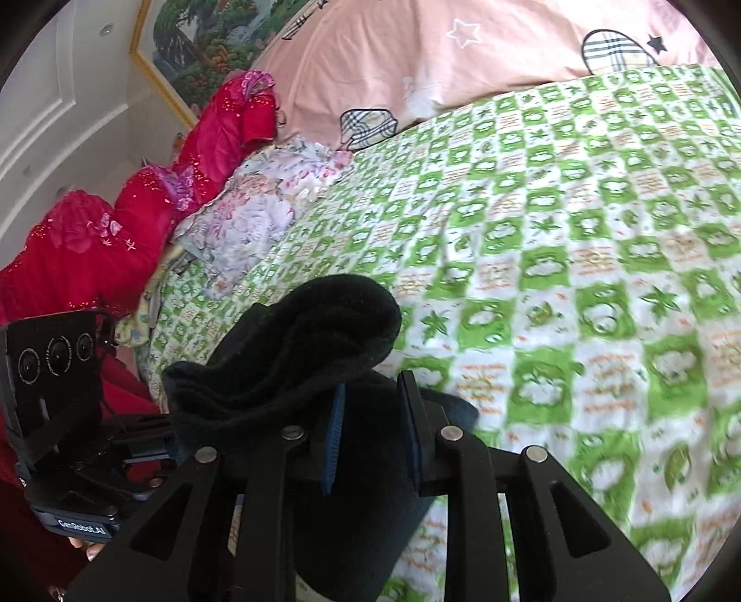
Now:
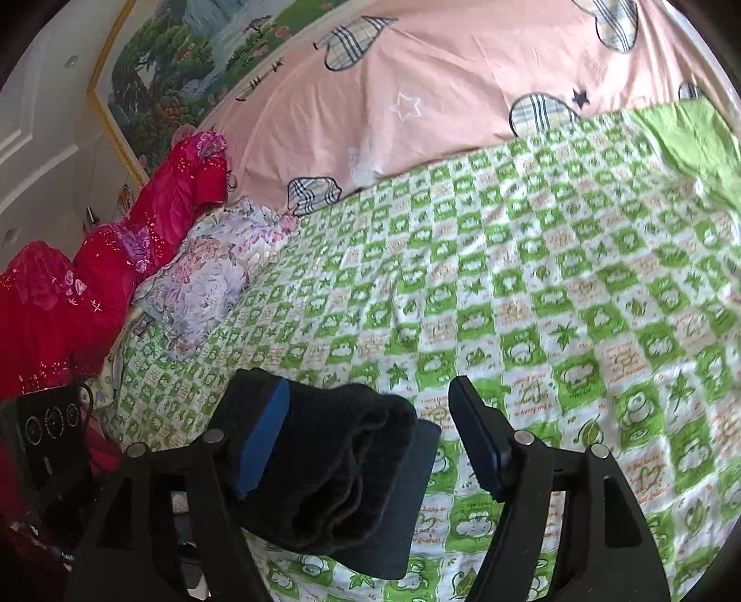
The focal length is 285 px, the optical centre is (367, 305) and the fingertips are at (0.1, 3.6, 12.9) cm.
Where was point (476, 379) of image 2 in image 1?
[538, 345]
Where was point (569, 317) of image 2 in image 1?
[666, 279]
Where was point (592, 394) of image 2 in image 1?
[690, 399]
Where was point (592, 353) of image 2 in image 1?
[695, 336]
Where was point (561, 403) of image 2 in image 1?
[650, 404]
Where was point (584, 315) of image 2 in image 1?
[684, 279]
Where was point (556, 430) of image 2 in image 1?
[635, 446]
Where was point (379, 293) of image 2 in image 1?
[428, 226]
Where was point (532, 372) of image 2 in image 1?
[616, 349]
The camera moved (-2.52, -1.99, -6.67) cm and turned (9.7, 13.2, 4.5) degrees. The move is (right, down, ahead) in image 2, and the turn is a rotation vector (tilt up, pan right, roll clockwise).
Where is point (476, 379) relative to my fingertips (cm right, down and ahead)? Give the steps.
Match in image 1: (538, 345)
Lens distortion: too large to triangulate
Depth: about 22.0 cm
Right of the camera: about 9.1 cm
Down from the camera: about 6.2 cm
From the fingertips = (right, down, depth) - fingertips = (9.1, 6.2, 22.0) - (0.1, 3.6, 12.9) = (9.0, 2.6, 9.1) cm
Between the fingers? no
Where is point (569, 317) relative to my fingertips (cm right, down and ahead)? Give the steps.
Match in image 1: (666, 279)
Lens distortion: too large to triangulate
Depth: about 20.8 cm
Right of the camera: about 18.0 cm
Down from the camera: about 1.1 cm
From the fingertips = (right, down, depth) - fingertips = (18.0, 1.1, 20.8) - (0.1, 3.6, 12.9) = (17.9, -2.5, 7.9) cm
Between the fingers? no
